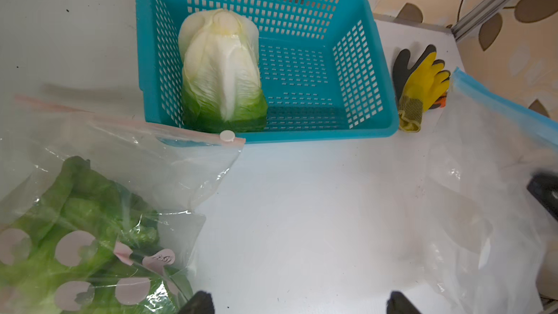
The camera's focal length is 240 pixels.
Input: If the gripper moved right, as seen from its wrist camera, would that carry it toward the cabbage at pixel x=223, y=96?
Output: No.
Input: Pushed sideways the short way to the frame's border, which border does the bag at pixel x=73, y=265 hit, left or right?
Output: Left.
